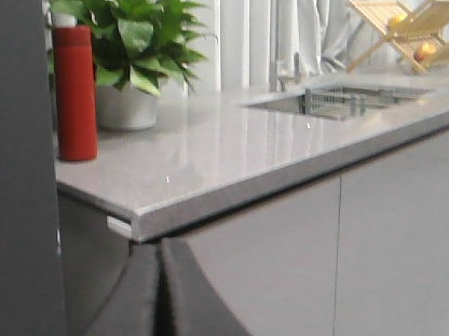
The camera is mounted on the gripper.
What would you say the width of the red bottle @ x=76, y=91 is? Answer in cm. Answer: 6.8 cm
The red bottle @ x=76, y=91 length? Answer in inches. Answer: Looks like 9.3 in.
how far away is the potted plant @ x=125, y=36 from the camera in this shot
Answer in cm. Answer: It's about 104.1 cm away.
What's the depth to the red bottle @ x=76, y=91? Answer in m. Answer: Roughly 0.908 m from the viewpoint.
